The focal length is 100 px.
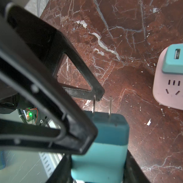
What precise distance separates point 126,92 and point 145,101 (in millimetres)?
42

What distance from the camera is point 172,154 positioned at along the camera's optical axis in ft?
0.570

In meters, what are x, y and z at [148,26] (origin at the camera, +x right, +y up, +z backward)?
(0.123, 0.130, -0.214)

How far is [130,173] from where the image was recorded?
6.4cm

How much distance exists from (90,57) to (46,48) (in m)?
0.183

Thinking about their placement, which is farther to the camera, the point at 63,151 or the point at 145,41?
the point at 145,41

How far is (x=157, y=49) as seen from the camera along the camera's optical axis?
20.2 cm

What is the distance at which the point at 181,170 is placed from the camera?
0.166 meters

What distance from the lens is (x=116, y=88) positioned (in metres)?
0.236

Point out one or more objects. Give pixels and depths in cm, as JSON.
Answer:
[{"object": "teal plug", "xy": [105, 131], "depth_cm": 7.1}, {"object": "free socket", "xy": [172, 87], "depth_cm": 16.0}]

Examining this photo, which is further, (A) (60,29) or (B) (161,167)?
(A) (60,29)

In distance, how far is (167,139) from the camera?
179mm

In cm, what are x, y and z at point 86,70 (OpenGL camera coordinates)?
(-0.6, 2.1, -11.2)

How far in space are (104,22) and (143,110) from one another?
0.229m

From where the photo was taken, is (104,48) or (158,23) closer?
(158,23)

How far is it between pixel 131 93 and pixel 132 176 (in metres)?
0.174

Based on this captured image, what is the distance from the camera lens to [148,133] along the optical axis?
0.640ft

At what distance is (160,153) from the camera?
0.182 metres
